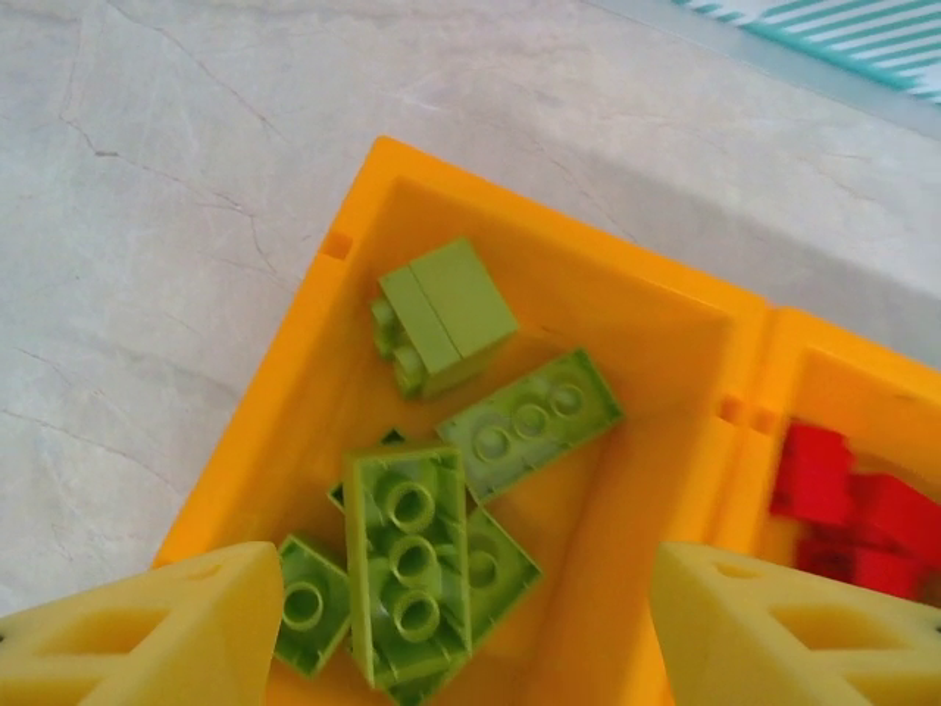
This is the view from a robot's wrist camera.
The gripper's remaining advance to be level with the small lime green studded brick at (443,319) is 8 cm.
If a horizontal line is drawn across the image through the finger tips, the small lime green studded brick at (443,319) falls above it.
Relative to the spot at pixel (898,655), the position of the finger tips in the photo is higher.
